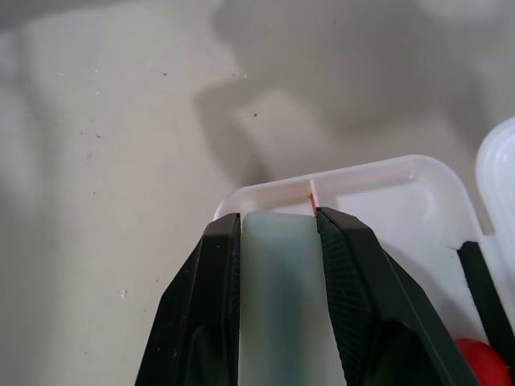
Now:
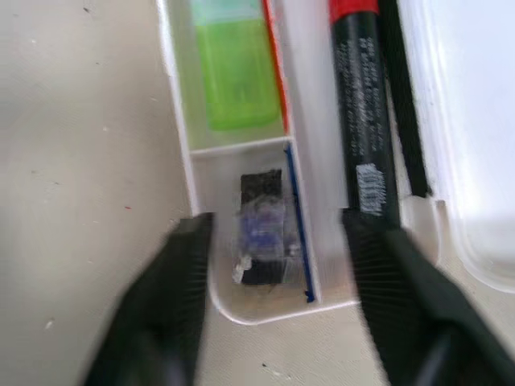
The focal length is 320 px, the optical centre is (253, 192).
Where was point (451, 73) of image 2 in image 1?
out of view
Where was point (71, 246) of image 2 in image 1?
out of view
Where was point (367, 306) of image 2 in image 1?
on the gripper
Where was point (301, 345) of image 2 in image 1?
out of view
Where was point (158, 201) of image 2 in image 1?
out of view
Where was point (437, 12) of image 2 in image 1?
out of view
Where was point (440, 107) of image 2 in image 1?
out of view
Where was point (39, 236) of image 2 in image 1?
out of view
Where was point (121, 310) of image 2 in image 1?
on the gripper
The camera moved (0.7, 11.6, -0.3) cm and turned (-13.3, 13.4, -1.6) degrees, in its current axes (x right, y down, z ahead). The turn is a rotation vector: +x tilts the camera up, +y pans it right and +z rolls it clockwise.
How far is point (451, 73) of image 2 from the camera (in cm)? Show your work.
Same point in image 1: out of view, so can't triangulate
Depth: about 12.0 cm
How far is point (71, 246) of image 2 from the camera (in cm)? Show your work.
Same point in image 1: out of view, so can't triangulate
Depth: about 12.9 cm
